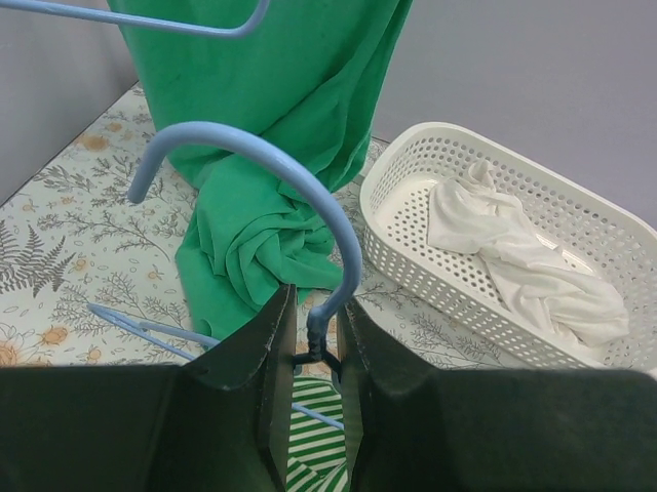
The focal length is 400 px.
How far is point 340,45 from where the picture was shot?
0.307 meters

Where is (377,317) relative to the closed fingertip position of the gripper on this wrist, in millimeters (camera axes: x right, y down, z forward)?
(65, 58, 305)

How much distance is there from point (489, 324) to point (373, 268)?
0.144 metres

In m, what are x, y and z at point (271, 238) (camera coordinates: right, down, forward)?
(-0.048, -0.011, 0.392)

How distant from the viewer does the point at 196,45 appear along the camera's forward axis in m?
0.370

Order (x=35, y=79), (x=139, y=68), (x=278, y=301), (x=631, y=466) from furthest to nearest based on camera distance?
(x=35, y=79) > (x=139, y=68) > (x=278, y=301) > (x=631, y=466)

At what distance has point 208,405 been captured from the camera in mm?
40

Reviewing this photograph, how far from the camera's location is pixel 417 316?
463 millimetres

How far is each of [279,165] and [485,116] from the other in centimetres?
57.5

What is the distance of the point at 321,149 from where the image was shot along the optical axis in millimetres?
404

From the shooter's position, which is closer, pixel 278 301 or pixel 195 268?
pixel 278 301

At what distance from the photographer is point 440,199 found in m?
0.538

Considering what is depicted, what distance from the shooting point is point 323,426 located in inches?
14.66

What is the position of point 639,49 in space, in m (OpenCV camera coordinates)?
(0.366, -0.230, 0.458)

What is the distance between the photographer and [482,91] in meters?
0.550

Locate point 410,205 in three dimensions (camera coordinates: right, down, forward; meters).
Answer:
(0.122, -0.061, 0.551)

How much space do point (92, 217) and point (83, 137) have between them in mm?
142

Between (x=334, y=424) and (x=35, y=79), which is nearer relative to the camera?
(x=334, y=424)

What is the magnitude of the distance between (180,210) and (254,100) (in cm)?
18.1

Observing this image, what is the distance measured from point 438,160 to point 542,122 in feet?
0.507

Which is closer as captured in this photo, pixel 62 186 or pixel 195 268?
pixel 195 268

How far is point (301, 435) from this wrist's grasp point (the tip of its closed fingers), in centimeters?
26.3

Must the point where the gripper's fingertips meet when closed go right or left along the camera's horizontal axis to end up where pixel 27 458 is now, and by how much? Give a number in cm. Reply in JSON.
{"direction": "left", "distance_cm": 2.1}

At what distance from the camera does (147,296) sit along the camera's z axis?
0.427 m

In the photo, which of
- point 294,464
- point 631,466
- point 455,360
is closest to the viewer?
point 631,466

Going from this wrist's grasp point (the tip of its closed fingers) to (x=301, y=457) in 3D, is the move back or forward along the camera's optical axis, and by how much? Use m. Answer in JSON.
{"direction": "forward", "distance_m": 0.203}

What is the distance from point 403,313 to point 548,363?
0.156 meters
